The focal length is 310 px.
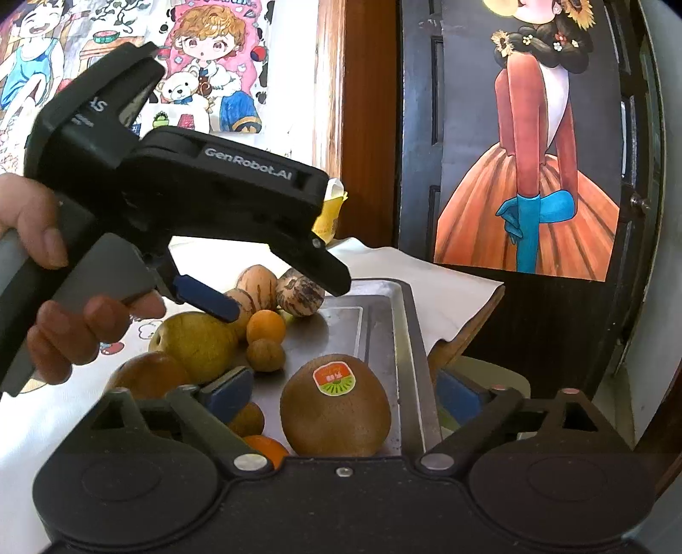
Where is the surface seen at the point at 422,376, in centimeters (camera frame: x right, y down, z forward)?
(4.9, 5.2, 19.3)

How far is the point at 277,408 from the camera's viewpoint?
192 millimetres

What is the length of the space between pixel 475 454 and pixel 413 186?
79.0cm

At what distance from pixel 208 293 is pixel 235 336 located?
0.141 feet

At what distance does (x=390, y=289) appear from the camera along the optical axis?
35.2 cm

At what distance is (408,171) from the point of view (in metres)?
0.757

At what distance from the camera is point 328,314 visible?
1.054ft

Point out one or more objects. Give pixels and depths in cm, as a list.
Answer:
- dark door (533,320): 84.9 cm
- yellow pear (195,345): 19.0 cm
- tray (409,341): 23.6 cm
- brown fruit (148,377): 14.3 cm
- brown kiwi (336,405): 13.4 cm

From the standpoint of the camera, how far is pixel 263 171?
4.00 inches

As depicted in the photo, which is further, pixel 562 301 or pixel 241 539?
pixel 562 301

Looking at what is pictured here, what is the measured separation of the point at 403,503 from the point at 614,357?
1.523 metres

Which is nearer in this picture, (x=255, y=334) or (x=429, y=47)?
(x=255, y=334)

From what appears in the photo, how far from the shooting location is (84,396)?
17.8 cm

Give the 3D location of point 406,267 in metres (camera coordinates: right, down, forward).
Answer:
(0.098, -0.041, 0.497)

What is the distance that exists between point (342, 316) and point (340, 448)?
0.633ft

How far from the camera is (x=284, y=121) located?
616mm

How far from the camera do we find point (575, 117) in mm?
610

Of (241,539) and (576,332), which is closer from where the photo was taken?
(241,539)
